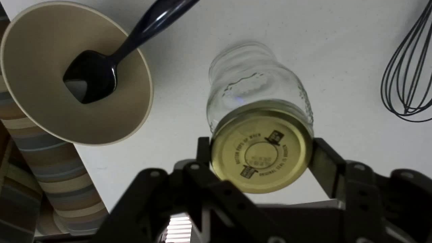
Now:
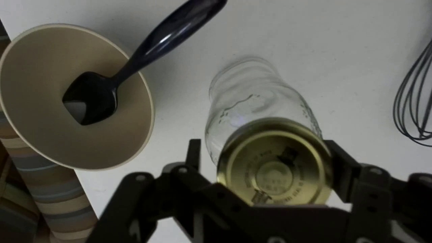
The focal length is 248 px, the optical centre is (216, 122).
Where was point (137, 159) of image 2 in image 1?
[137, 134]
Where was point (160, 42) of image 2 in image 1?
[156, 19]
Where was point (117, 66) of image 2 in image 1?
[117, 44]
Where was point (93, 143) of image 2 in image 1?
[95, 120]
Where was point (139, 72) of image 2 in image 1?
[138, 49]
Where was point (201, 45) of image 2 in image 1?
[197, 24]
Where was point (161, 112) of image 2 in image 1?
[159, 91]
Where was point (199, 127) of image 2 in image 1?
[198, 106]
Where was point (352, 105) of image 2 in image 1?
[343, 83]
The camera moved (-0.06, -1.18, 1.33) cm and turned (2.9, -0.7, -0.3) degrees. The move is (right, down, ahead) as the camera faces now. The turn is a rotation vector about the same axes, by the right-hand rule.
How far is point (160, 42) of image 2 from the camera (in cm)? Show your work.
Same point in image 1: (156, 19)
Lens distortion: small
With the camera's turn undone = (156, 19) rotated by (-2.9, 0.7, 0.3) degrees = (161, 33)
Shift in y = 33 - 42 = -9 px, too small to triangulate
Depth by eye ≈ 17.6 cm
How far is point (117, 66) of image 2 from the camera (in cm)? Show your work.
Same point in image 1: (117, 44)
Lens distortion: small
With the camera's turn undone = (117, 44) rotated by (-2.9, 0.7, 0.3) degrees = (122, 57)
Shift in y = 57 - 66 = -9 px, too small to triangulate
Depth by eye ≈ 27.1 cm
